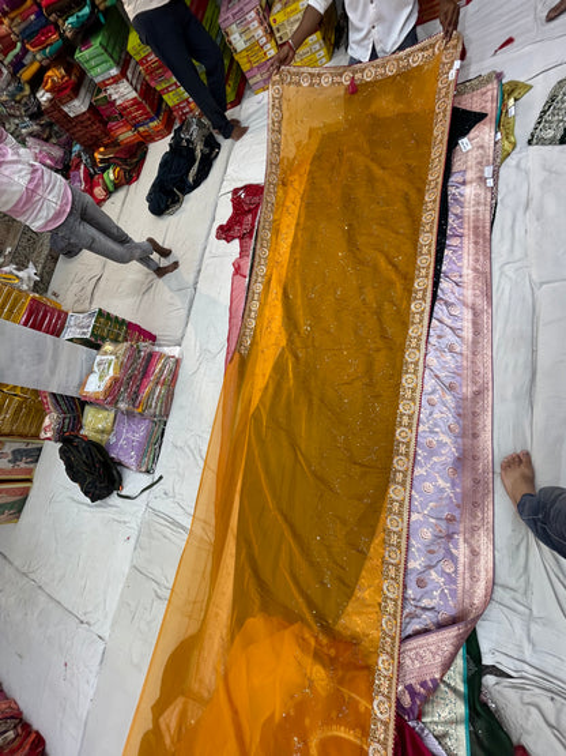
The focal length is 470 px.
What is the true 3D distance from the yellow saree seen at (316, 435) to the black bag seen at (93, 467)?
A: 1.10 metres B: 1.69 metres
A

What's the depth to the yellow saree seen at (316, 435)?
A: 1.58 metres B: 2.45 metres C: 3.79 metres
A

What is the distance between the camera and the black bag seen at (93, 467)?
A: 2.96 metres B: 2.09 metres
B

